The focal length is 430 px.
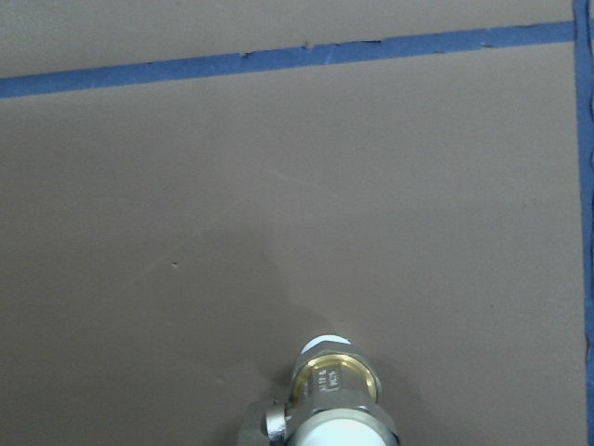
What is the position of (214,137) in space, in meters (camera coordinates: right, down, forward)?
(-0.041, -0.043, 0.219)

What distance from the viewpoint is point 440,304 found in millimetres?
224

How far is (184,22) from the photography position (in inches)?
8.42

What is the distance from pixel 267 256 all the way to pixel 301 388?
6.8cm

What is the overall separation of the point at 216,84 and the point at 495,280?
17.4 centimetres

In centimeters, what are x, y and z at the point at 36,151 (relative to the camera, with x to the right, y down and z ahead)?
(-13.2, -3.7, 22.0)

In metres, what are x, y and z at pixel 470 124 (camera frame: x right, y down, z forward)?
(0.087, -0.049, 0.217)

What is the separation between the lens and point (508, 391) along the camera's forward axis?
0.228 meters

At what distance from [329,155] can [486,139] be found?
0.079m

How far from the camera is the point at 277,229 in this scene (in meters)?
0.222

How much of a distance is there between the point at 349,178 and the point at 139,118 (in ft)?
0.361

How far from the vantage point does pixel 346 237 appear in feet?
0.728

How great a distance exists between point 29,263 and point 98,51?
115 mm

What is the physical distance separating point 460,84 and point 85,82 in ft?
0.614

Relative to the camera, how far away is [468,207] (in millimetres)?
220

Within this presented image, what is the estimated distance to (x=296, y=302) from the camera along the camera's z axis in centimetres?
22.5

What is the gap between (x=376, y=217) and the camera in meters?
0.221

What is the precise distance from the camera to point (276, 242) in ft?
0.730
